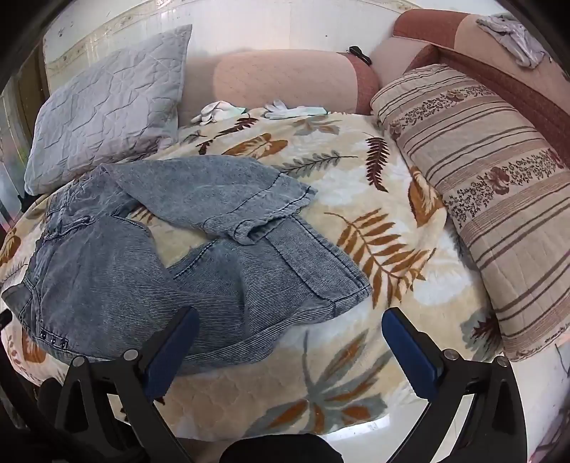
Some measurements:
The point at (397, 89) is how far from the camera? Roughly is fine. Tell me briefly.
17 inches.
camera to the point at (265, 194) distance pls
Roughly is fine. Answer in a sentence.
It's about 12 inches away.
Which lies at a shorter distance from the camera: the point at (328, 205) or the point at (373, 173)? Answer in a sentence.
It's the point at (328, 205).
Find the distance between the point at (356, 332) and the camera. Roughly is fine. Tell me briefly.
Approximately 8 inches.
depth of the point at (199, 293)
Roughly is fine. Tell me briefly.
Estimated at 8 inches.
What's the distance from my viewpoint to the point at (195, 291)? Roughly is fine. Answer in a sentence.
It's roughly 8 inches from the lens.
